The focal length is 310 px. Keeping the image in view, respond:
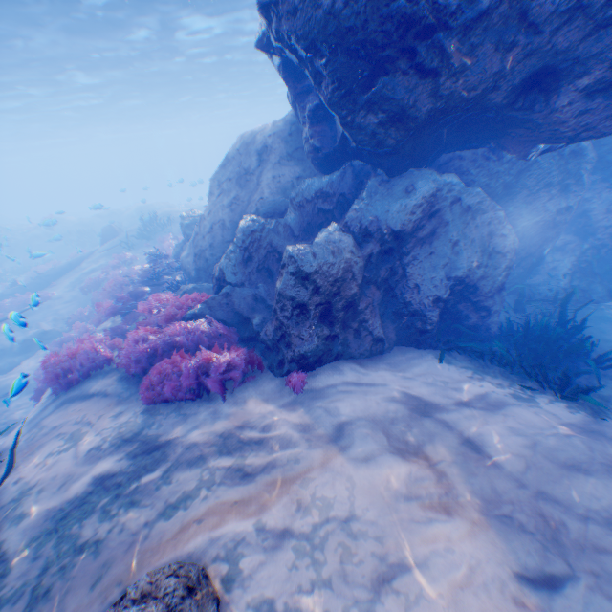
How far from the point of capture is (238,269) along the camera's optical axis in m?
7.04

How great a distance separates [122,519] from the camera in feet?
11.4

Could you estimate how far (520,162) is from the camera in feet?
24.8

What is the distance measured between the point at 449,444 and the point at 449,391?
1.46m

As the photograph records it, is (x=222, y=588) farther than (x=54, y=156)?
No

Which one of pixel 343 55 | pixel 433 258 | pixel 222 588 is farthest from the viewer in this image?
pixel 433 258

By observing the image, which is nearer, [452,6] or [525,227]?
[452,6]

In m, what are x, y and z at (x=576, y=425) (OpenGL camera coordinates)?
(3.98, -1.75, -4.51)

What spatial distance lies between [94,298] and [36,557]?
15.1 m

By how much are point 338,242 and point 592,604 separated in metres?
5.28

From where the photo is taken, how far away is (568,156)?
7812 millimetres

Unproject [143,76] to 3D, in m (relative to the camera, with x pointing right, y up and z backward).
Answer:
(-13.23, 18.70, -24.98)

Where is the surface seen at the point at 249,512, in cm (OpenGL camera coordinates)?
(-61, -220, -326)

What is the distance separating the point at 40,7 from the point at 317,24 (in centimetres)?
1701

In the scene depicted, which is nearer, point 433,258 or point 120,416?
point 120,416

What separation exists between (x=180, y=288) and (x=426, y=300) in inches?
289

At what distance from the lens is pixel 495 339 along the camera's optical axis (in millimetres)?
7328

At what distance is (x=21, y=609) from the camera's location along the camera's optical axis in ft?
9.45

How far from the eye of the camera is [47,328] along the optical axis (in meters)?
15.0

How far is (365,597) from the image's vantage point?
2.58m

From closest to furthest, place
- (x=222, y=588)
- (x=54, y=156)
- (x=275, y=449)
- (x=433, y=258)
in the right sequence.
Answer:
1. (x=222, y=588)
2. (x=275, y=449)
3. (x=433, y=258)
4. (x=54, y=156)

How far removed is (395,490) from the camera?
3367 millimetres

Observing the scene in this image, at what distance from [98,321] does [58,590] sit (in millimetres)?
11157
